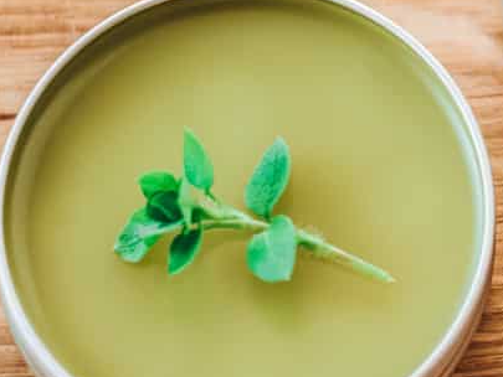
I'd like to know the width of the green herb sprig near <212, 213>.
2.1 centimeters
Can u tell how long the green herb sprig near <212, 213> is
3.5 centimeters
